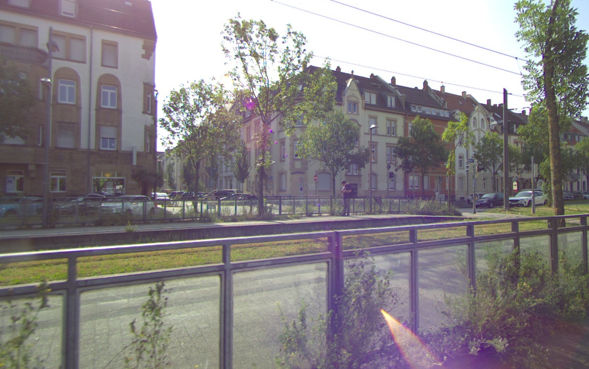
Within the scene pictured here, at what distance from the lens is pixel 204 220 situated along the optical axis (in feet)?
43.0

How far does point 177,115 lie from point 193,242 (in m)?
15.1

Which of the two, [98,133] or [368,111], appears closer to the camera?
[98,133]

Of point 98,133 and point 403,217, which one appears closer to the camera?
point 403,217

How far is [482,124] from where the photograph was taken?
56.5 metres

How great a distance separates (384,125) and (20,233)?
139 feet

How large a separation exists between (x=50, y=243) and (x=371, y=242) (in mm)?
8611

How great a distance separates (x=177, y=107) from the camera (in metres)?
22.9

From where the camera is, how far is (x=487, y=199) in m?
31.3

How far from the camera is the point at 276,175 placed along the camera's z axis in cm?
4300

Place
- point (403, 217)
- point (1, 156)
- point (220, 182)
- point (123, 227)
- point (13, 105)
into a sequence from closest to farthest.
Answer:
point (123, 227) < point (403, 217) < point (13, 105) < point (1, 156) < point (220, 182)

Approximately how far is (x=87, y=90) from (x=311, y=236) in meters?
27.6

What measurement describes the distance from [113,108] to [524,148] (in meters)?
56.3

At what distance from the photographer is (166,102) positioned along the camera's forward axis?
23.7 m

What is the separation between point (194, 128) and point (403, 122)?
32.0 m

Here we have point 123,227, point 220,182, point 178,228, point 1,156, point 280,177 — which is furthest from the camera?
point 220,182

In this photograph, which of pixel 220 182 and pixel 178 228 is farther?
pixel 220 182

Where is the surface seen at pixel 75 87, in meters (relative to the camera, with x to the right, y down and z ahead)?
(-18.23, -7.72, 29.02)

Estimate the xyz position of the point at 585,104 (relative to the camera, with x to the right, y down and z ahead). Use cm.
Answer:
(411, -109, 472)

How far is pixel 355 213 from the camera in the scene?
52.9ft

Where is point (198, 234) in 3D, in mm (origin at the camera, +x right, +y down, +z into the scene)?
(-3055, 1534, 11001)

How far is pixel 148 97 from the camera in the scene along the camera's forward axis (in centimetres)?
3236

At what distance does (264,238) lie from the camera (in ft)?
33.7
